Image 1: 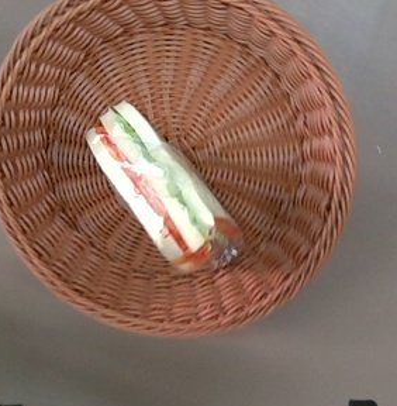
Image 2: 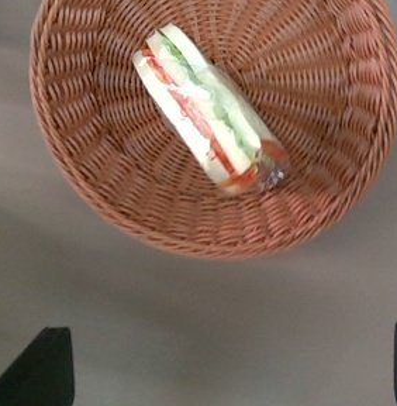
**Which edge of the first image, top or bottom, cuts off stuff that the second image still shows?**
Bottom.

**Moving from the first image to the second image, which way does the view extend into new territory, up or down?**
Down.

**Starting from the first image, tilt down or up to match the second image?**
Down.

